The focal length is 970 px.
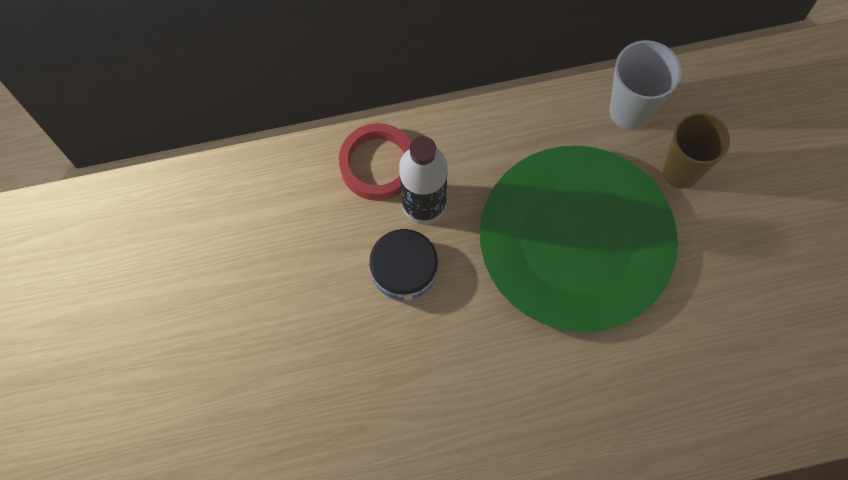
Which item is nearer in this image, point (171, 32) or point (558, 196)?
point (558, 196)

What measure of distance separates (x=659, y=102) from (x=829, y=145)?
10.23 inches

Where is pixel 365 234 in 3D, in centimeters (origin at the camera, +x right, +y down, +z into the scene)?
(-7.5, -0.7, 124.2)

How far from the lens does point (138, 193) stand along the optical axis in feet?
4.143

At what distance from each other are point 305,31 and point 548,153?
25.55 inches

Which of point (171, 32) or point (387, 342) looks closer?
point (387, 342)

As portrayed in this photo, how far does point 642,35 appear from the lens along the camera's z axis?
2.018m

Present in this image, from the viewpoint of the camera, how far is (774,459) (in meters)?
1.145

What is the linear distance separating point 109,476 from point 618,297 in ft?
2.127

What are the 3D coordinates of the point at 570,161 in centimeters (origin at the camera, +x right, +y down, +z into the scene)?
(19.0, -10.2, 125.9)

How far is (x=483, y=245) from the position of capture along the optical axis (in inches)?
47.99

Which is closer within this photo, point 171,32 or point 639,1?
point 171,32

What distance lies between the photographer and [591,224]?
1.239m

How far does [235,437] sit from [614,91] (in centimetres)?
63.3

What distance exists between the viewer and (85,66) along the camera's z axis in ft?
5.496

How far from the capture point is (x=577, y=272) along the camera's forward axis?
121.8cm

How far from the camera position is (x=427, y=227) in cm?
124.4
